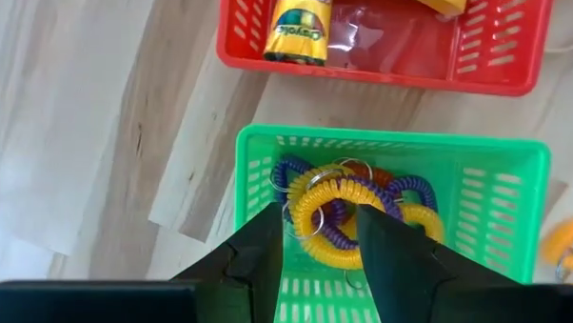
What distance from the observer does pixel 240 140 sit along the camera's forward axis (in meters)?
0.150

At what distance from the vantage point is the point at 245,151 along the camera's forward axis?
5.94 inches

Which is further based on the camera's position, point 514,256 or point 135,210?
point 135,210

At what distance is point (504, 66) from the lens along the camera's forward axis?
0.510ft

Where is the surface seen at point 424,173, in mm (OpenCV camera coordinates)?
(92, 8, 203)

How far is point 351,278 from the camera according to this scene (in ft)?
0.681

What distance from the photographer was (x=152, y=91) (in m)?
0.207

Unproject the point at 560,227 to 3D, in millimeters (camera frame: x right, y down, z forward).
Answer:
(186, 45, 204)

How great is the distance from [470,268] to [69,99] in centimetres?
24.6

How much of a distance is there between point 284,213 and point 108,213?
0.125m

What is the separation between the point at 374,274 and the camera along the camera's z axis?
3.45 inches

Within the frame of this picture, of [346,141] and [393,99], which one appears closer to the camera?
[346,141]

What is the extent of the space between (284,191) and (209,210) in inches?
2.22

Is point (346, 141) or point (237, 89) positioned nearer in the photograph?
point (346, 141)

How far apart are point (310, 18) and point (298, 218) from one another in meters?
0.108

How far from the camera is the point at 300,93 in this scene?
204 millimetres

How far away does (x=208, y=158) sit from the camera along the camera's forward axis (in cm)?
21.0

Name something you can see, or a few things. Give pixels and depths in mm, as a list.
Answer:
- red basket [384,74]: 144 mm
- green basket [512,174]: 160 mm
